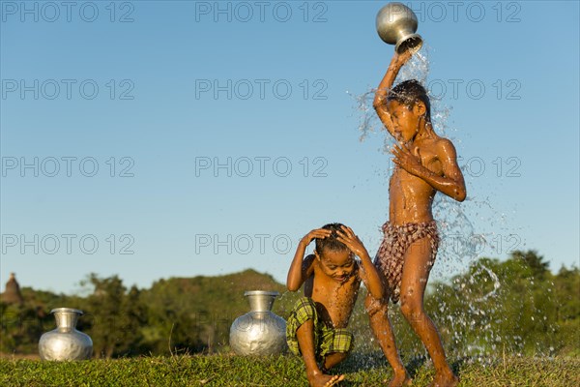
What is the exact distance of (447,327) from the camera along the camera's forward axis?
1373 cm

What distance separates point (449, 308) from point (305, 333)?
1047cm

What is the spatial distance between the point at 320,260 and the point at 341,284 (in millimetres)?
256

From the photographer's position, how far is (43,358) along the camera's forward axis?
9445 mm

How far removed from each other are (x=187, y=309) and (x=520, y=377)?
1341cm

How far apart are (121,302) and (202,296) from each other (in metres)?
3.79

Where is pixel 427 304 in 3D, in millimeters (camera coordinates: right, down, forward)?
(2822, 2267, 15523)

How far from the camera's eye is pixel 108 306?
17703 mm

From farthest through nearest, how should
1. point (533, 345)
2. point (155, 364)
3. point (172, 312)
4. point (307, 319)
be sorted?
1. point (172, 312)
2. point (533, 345)
3. point (155, 364)
4. point (307, 319)

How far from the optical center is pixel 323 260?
5.38m

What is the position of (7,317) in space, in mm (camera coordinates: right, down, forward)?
(-6552, 2879, 17562)

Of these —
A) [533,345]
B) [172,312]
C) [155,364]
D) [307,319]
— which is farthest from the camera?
[172,312]

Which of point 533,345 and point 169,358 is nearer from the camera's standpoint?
point 169,358

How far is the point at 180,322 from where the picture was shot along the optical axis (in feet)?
55.7

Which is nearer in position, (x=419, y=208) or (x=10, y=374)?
(x=419, y=208)

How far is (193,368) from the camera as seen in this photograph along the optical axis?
22.6 ft

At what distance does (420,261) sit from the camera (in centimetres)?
540

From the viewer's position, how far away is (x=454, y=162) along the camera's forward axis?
5.48m

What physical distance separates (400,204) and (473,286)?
8.13 m

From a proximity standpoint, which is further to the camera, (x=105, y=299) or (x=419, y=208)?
(x=105, y=299)

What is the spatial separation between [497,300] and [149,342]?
810 centimetres

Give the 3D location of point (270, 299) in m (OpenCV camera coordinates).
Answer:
(-0.23, 1.24, 8.89)

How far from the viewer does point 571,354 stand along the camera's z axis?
8.66 m
